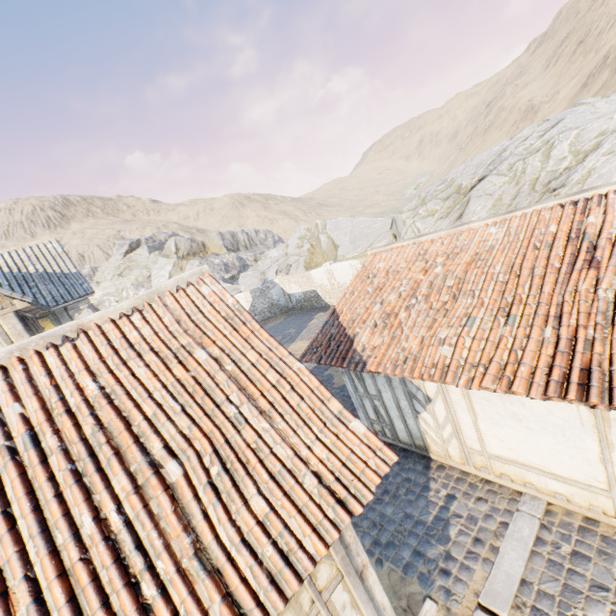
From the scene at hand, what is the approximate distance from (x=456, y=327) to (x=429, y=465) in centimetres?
376

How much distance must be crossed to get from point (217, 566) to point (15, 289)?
46.5ft

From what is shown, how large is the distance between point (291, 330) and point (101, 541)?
18.8m

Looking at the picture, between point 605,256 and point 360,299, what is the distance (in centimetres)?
459

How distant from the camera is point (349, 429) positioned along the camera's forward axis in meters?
3.96

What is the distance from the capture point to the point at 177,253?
45.8 metres

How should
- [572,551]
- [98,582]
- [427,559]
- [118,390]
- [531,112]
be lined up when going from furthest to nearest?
1. [531,112]
2. [427,559]
3. [572,551]
4. [118,390]
5. [98,582]

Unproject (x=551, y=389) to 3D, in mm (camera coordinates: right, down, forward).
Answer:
(2853, 955, 3615)

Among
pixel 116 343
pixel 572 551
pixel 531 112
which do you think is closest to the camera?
pixel 116 343

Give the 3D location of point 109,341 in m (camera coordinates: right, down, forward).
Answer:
(-2.80, 0.47, 4.34)

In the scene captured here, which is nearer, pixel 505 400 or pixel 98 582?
pixel 98 582

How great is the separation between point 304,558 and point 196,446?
1633 mm

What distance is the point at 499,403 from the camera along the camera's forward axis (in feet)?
17.3

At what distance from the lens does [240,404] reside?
4020mm

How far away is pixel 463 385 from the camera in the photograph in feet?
14.6

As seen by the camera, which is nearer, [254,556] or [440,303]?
[254,556]

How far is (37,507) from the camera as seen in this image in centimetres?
301

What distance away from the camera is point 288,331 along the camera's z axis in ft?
71.2

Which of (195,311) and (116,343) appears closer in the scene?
(116,343)

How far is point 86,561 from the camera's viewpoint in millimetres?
2795

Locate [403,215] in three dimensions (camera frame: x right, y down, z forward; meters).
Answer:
(5.80, -5.62, 18.64)

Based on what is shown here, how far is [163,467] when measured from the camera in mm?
3432

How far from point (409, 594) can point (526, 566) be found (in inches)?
73.5
